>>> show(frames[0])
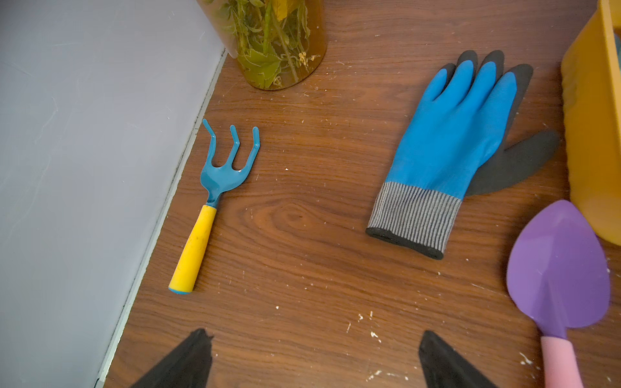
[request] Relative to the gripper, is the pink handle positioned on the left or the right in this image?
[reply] right
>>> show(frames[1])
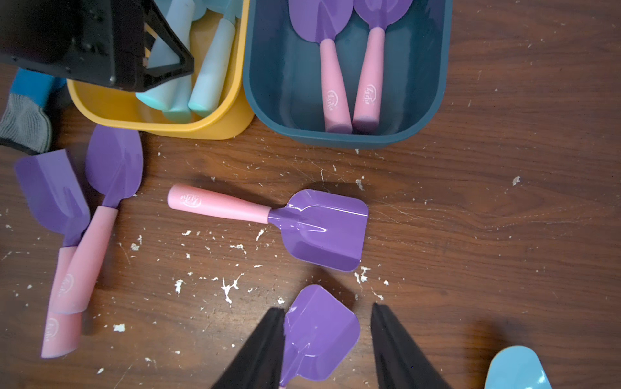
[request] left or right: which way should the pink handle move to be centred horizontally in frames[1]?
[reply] right
